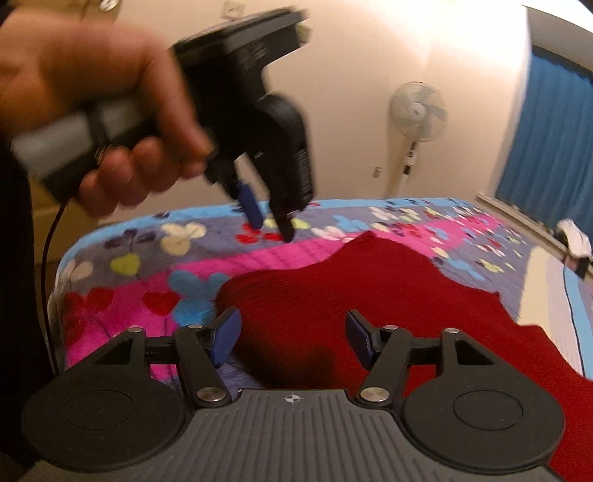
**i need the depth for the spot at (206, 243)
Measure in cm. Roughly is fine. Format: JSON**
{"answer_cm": 32}

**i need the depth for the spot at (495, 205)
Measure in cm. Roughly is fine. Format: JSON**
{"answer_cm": 164}

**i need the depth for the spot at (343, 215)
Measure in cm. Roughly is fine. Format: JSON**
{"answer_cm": 53}

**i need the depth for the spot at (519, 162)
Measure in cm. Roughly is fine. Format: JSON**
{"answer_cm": 182}

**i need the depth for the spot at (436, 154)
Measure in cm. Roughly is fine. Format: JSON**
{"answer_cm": 186}

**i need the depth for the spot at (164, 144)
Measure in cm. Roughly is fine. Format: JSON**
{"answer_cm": 13}

